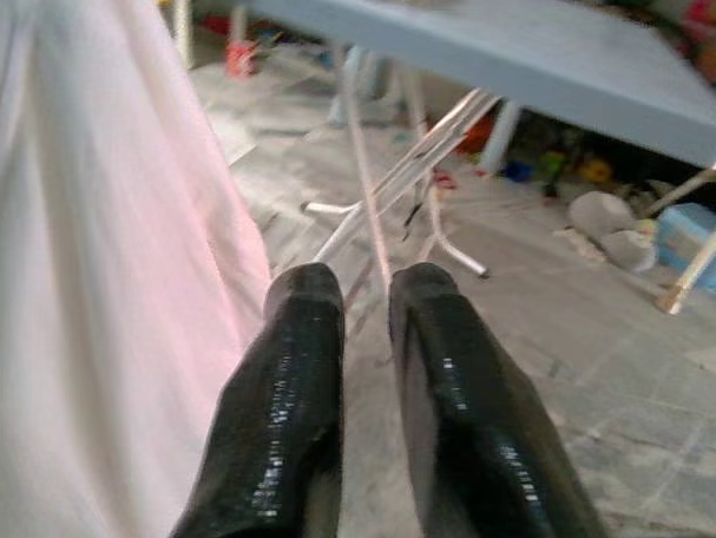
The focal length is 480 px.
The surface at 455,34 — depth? Roughly 0.529 meters from the viewpoint.
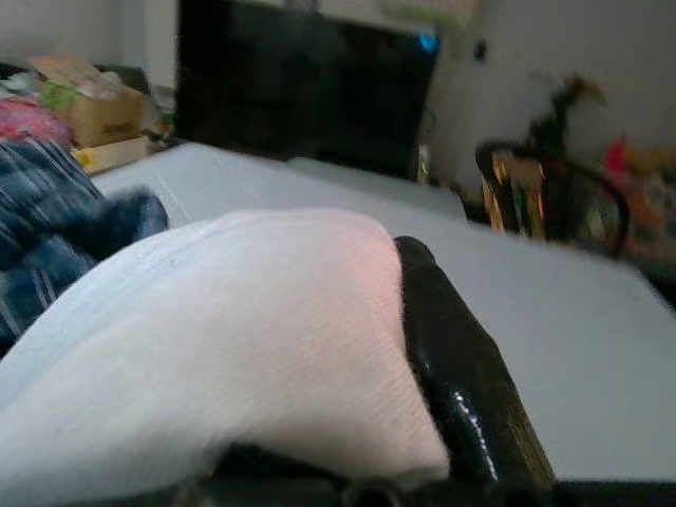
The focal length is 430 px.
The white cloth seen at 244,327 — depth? Roughly 0.078 meters from the viewpoint.
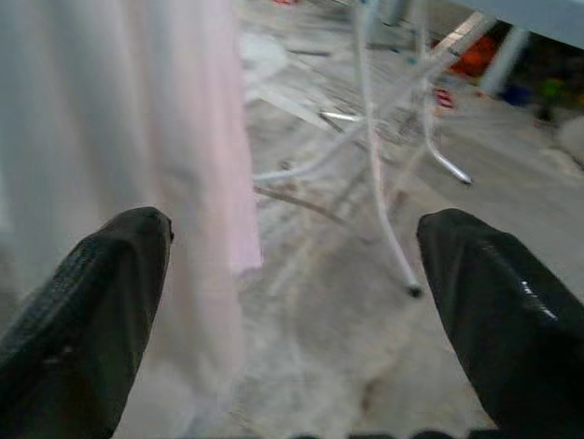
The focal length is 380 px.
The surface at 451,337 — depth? Roughly 0.087 meters from the viewpoint.
